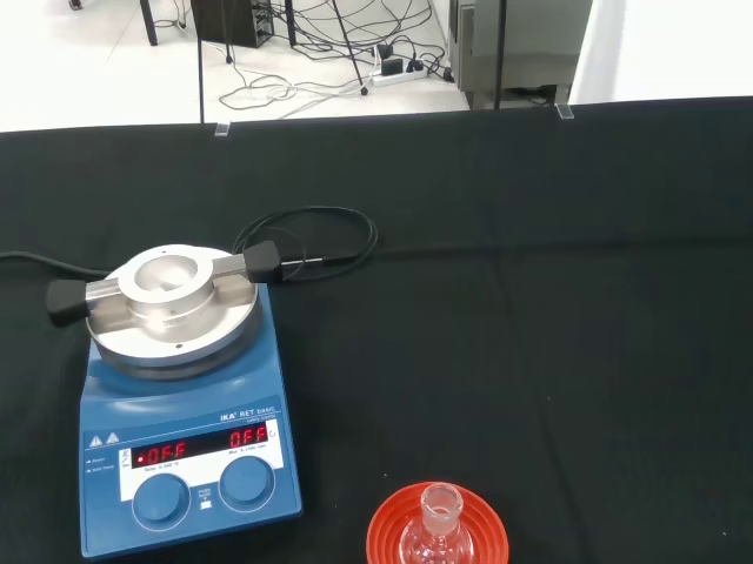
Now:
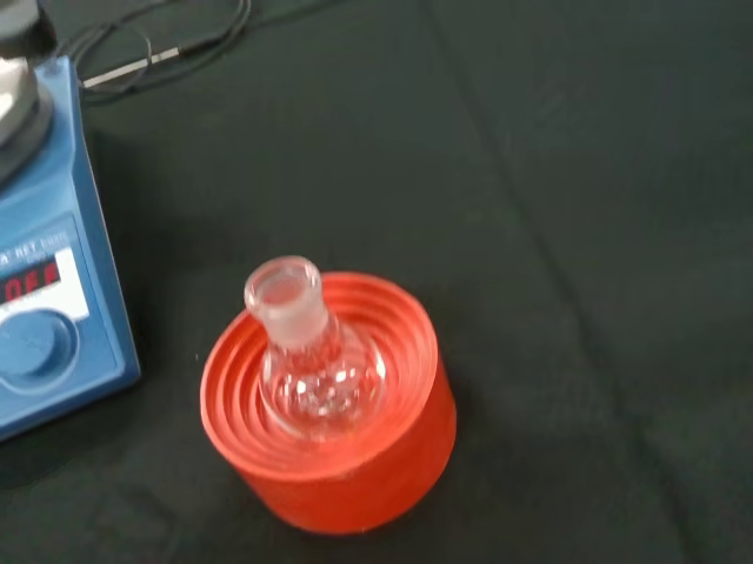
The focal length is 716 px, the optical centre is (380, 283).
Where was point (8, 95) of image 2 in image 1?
[248, 305]
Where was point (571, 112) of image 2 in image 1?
[591, 390]
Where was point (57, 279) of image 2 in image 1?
[265, 438]
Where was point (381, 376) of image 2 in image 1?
[471, 556]
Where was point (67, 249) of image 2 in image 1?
[274, 420]
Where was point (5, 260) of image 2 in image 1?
[232, 417]
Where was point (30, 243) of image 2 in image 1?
[250, 410]
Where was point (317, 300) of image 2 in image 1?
[459, 514]
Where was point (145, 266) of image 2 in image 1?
[299, 429]
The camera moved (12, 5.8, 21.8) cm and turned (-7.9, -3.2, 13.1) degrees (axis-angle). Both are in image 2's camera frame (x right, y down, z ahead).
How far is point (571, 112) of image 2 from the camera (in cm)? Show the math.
In image 1: (591, 390)
Lens distortion: small
Without the rotation = (591, 390) rotated by (7.9, 3.2, -13.1) degrees = (641, 237)
Shift in y = 237 - 112 = 125 px
Pixels from centre = 237 - 283 = -46 px
Depth = (focal length * move down - pixels from centre * move ahead) / shift = (716 * 5.8 - (-46) * 21.8) / 125 = (4152.8 - (-1002.8)) / 125 = 5155.6 / 125 = 41.2 cm
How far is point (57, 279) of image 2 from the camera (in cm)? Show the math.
In image 1: (265, 438)
Lens distortion: small
Without the rotation = (265, 438) rotated by (7.9, 3.2, -13.1) degrees = (333, 354)
Shift in x = 333 - 57 = 276 px
Pixels from centre = 333 - 380 = -47 px
Depth = (focal length * move right - pixels from centre * move ahead) / shift = (716 * 12 - (-47) * 21.8) / 276 = (8592 - (-1024.6)) / 276 = 9616.6 / 276 = 34.8 cm
